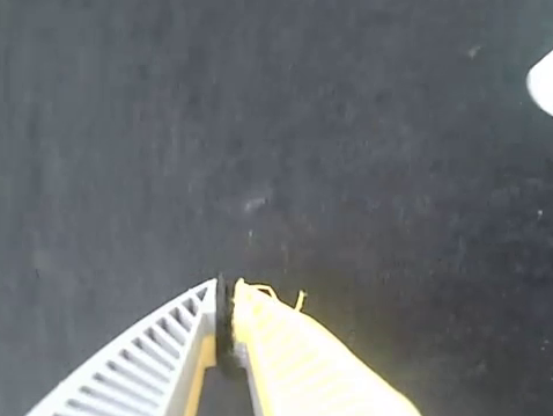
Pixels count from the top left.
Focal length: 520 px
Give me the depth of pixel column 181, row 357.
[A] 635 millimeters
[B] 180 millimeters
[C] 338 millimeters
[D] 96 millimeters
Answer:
[D] 96 millimeters
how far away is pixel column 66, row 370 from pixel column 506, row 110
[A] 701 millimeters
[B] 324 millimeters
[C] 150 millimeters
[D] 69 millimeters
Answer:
[C] 150 millimeters
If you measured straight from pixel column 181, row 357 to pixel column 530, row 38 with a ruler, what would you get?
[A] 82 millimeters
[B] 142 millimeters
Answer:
[B] 142 millimeters
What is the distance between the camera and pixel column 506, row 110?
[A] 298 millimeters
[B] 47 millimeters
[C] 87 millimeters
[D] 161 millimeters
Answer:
[D] 161 millimeters
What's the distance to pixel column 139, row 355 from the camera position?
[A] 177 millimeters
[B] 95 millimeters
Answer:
[B] 95 millimeters
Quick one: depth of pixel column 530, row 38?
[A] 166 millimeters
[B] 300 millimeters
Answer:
[A] 166 millimeters
